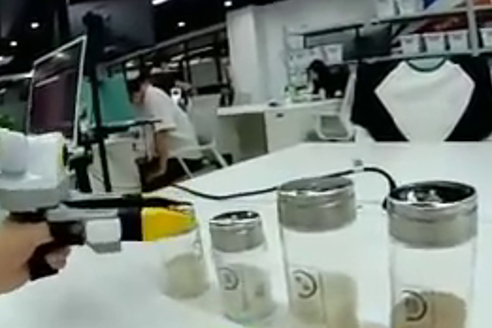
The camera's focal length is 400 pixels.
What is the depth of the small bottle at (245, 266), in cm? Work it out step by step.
Real size ≈ 4.2 cm
Opposite edges: (218, 271), (268, 263)
Size in pixels = sqrt((268 - 218)^2 + (271 - 263)^2) = 51 px
Distance = focal length * real size / size in pixels = 400 * 4.2 / 51 = 32.9 cm
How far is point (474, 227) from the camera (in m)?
0.21
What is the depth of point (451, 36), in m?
4.73
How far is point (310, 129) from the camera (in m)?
3.83
